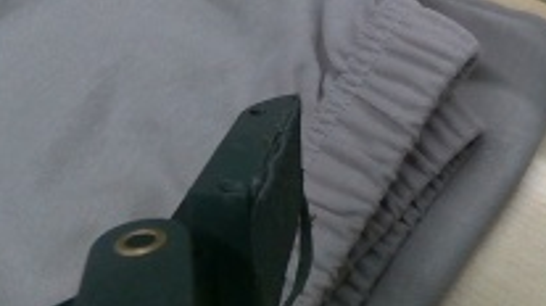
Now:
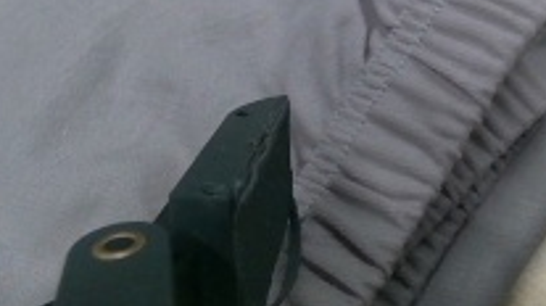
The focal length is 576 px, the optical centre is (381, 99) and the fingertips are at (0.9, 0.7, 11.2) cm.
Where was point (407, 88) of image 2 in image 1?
[352, 122]
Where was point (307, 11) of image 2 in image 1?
[271, 59]
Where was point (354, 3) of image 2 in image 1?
[311, 51]
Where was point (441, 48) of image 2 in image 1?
[379, 89]
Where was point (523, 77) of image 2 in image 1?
[453, 109]
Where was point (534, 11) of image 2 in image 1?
[454, 56]
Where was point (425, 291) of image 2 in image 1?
[373, 294]
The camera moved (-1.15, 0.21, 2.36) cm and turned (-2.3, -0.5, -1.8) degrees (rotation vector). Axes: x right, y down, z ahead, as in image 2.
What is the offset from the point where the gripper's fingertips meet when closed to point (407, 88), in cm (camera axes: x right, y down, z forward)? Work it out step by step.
Same point in image 1: (352, 122)
Lens distortion: small
With the camera's turn undone = (352, 122) rotated by (2.3, 0.5, 1.8) degrees = (357, 98)
Parallax in x = 357 - 407 = -50 px
Pixels from centre = 357 - 381 = -24 px
Depth = (focal length * move right - pixels from centre * move ahead) / parallax = (576 * (-1.15) - (-24) * 2.36) / (-50) = (-662.4 - (-56.64)) / (-50) = -605.76 / (-50) = 12.1 cm
Right of the camera = (x - centre x) * depth / focal length = (407 - 381) * 12.1 / 576 = 0.5 cm
Down from the camera = (y - centre y) * depth / focal length = (88 - 99) * 12.1 / 576 = -0.2 cm
Offset = (right, down, depth) - fingertips = (0.5, -0.2, 12.1) - (0.9, 0.7, 11.2) = (-0.4, -0.9, 0.9) cm
Would the fingertips close on that exact spot? maybe
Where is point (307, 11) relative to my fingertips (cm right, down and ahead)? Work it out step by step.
Same point in image 1: (271, 59)
Lens distortion: small
With the camera's turn undone = (271, 59) rotated by (2.3, 0.5, 1.8) degrees = (277, 32)
Parallax in x = 277 - 307 = -30 px
Pixels from centre = 277 - 381 = -104 px
Depth = (focal length * move right - pixels from centre * move ahead) / parallax = (576 * (-1.15) - (-104) * 2.36) / (-30) = (-662.4 - (-245.44)) / (-30) = -416.96 / (-30) = 13.9 cm
Right of the camera = (x - centre x) * depth / focal length = (307 - 381) * 13.9 / 576 = -1.8 cm
Down from the camera = (y - centre y) * depth / focal length = (11 - 99) * 13.9 / 576 = -2.1 cm
Offset = (right, down, depth) - fingertips = (-1.8, -2.1, 13.9) - (0.9, 0.7, 11.2) = (-2.7, -2.8, 2.7) cm
Would the fingertips close on that exact spot? no
